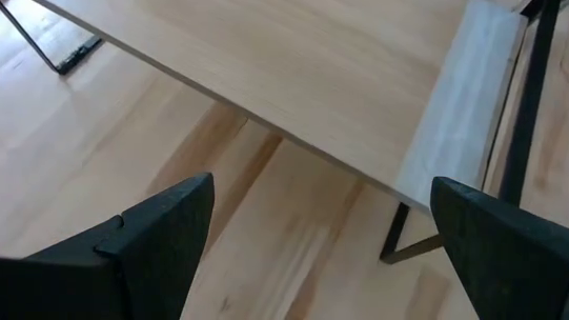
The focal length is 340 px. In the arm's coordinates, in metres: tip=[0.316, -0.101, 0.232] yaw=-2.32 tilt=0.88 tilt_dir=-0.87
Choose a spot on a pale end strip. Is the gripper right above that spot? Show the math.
Pale end strip: at (463, 99)
Going straight down, the gripper lands at: (272, 279)
Gap right in the picture ≈ 0.116 m
Gap up in the picture ≈ 0.100 m
Picture right, in the arm's axes = (cos(yaw), sin(yaw)) = (cos(-2.32), sin(-2.32)) = (-0.681, -0.732)
Picture up, in the arm's axes = (-sin(yaw), cos(yaw)) = (0.732, -0.681)
Move = gap right · picture right + gap up · picture up = 0.116 · (-0.681, -0.732) + 0.100 · (0.732, -0.681) = (-0.006, -0.153) m
New position = tip + move = (0.316, -0.101) + (-0.006, -0.153) = (0.310, -0.254) m
Length of the move = √((-0.006)² + (-0.153)²) = 0.153 m
Lined up (within 0.02 m)? 0.153 ≥ 0.02, so no
